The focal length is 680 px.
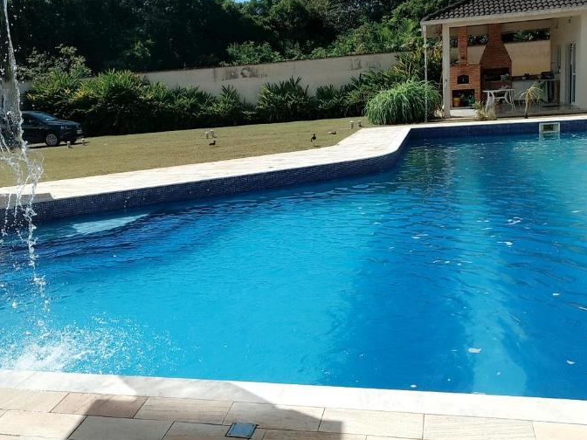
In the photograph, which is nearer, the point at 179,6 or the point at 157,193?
the point at 157,193

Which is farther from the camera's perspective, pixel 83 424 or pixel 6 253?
pixel 6 253

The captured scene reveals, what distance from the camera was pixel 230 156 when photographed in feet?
42.6

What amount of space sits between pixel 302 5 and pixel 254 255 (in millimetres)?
35091

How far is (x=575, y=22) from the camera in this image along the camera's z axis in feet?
60.7

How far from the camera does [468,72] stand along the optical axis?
2005 centimetres

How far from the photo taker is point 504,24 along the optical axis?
2193 centimetres

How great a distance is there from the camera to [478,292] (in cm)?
595

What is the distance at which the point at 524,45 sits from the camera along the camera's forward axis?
91.9 feet

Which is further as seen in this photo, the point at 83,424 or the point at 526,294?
the point at 526,294

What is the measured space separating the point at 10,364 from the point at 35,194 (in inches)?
207

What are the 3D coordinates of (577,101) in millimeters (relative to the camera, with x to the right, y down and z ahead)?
(7347, -3076, 18230)

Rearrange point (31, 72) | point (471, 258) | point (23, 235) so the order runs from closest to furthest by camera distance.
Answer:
1. point (471, 258)
2. point (23, 235)
3. point (31, 72)

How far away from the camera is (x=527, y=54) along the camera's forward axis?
92.5 ft

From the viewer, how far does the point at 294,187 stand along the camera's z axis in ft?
34.6

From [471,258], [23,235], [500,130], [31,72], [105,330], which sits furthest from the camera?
[31,72]

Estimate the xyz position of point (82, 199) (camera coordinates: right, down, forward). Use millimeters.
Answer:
(-2928, -286, 9247)

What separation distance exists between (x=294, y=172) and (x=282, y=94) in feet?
43.2

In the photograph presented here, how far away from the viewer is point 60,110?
2265 cm

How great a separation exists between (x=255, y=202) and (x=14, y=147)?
11.0m

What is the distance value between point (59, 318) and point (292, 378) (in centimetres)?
229

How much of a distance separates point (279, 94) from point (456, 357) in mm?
19193

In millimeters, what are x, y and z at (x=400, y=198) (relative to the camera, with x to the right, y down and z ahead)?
(1464, -297, 9504)
